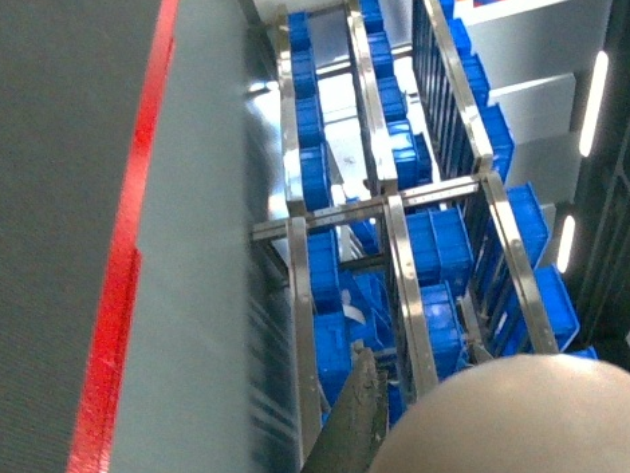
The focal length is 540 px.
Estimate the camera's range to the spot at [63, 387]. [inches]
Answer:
About 12.4 in.
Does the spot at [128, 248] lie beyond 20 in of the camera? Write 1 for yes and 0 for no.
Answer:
0
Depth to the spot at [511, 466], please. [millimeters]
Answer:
About 71 mm.
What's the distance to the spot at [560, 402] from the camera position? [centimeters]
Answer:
About 7.7 cm.
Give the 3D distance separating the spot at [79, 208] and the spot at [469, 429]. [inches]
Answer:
About 13.4 in.
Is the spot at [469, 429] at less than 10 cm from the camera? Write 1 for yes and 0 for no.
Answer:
1
